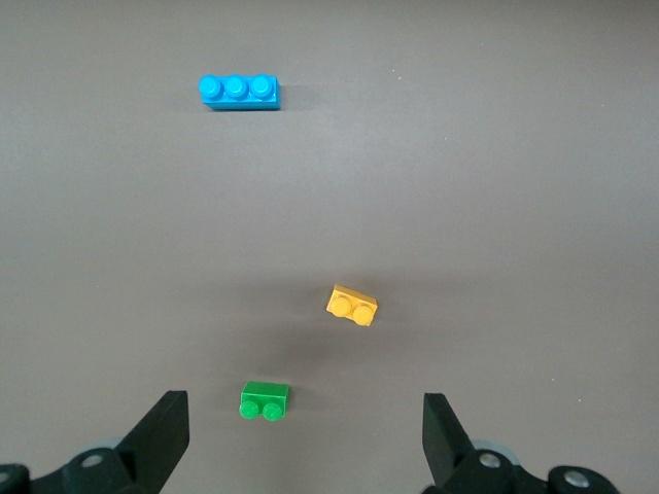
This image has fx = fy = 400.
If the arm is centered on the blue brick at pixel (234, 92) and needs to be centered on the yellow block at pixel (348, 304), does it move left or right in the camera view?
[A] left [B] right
B
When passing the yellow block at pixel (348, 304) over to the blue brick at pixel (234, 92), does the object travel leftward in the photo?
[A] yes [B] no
A
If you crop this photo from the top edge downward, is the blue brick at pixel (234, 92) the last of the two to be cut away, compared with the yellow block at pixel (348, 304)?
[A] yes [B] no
B
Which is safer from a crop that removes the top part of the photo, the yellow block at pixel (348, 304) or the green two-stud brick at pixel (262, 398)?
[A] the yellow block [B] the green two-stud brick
B
